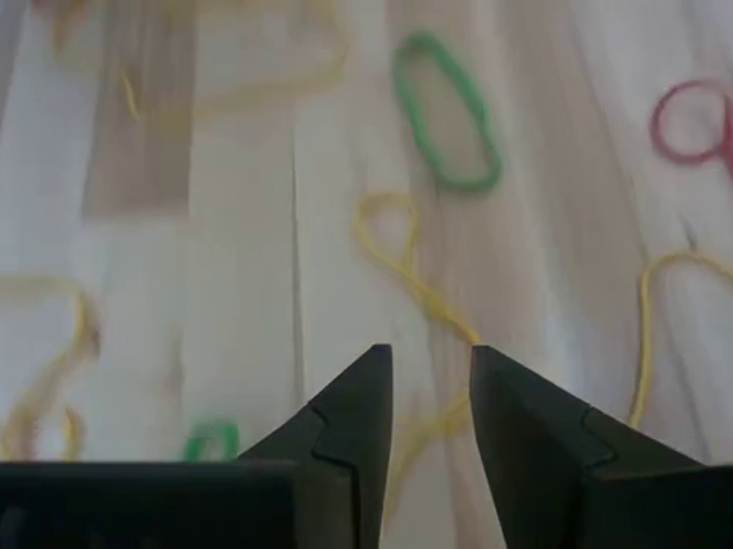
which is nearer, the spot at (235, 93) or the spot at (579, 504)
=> the spot at (579, 504)
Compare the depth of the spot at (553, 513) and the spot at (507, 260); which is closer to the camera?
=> the spot at (553, 513)
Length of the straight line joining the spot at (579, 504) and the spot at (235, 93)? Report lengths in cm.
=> about 20.6 centimetres
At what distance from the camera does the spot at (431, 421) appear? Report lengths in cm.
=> about 15.7 centimetres
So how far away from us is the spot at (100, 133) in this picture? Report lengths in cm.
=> about 21.8 centimetres
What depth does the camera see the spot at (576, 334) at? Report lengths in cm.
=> about 16.0 centimetres
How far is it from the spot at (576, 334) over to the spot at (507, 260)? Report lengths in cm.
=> about 3.4 centimetres
